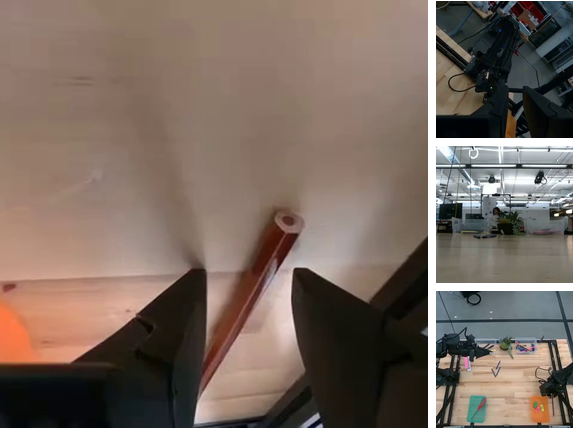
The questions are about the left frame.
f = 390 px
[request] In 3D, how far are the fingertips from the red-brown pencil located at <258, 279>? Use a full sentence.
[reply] The red-brown pencil located at <258, 279> lies roughly 0.6 cm from the fingertips.
